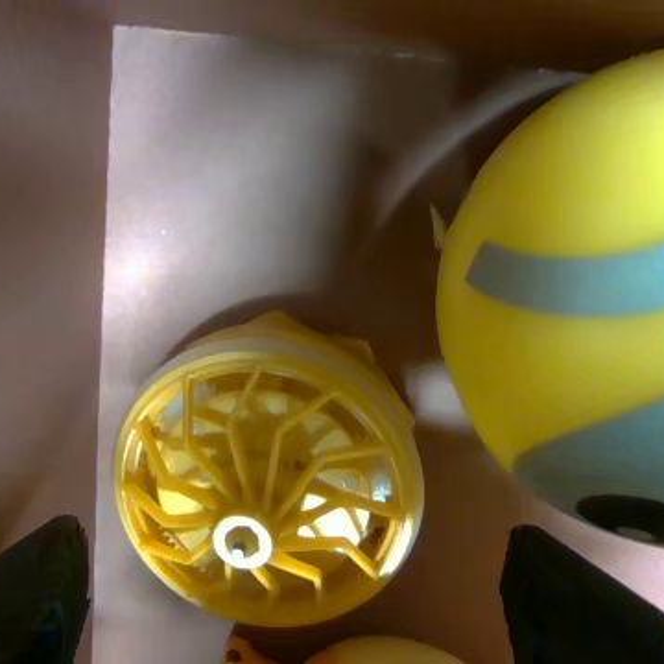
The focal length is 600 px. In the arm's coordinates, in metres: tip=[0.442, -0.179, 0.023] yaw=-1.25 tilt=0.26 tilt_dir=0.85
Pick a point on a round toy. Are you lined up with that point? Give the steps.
Round toy: at (663, 294)
Going straight down, the gripper lands at: (296, 533)
Offset right in the picture ≈ 0.041 m
Offset up in the picture ≈ 0.044 m
Picture right, in the arm's axes = (cos(yaw), sin(yaw)) = (cos(-1.25), sin(-1.25)) = (0.315, -0.949)
Picture up, in the arm's axes = (-sin(yaw), cos(yaw)) = (0.949, 0.315)
Move = offset right · picture right + offset up · picture up = 0.041 · (0.315, -0.949) + 0.044 · (0.949, 0.315) = (0.055, -0.025) m
New position = tip + move = (0.442, -0.179) + (0.055, -0.025) = (0.497, -0.204) m
Distance to move = √(0.055² + (-0.025)²) = 0.060 m
Lined up (within 0.02 m)? 0.060 ≥ 0.02, so no
